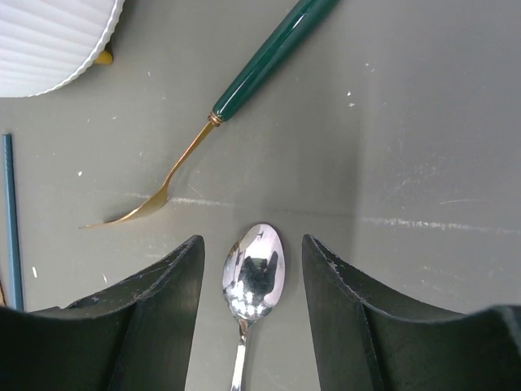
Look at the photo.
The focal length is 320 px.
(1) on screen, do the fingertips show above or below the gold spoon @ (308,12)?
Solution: Below.
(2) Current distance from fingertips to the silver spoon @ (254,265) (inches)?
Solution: Roughly 1.2 in.
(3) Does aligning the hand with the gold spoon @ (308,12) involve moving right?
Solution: Yes.
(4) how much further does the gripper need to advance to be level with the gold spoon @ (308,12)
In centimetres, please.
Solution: Roughly 7.3 cm.
